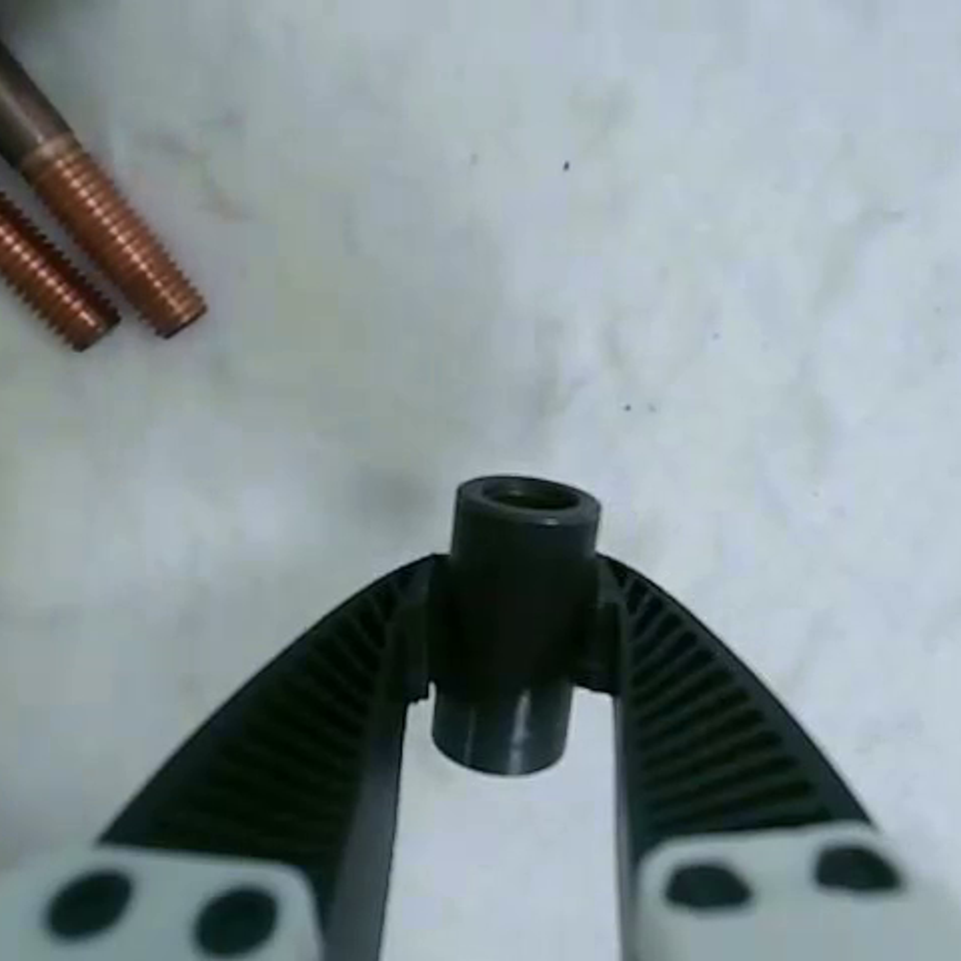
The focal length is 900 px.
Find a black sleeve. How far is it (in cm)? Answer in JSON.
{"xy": [525, 525], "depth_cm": 11.6}
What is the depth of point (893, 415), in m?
0.151
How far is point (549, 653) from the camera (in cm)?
12.2
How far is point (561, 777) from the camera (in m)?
0.169
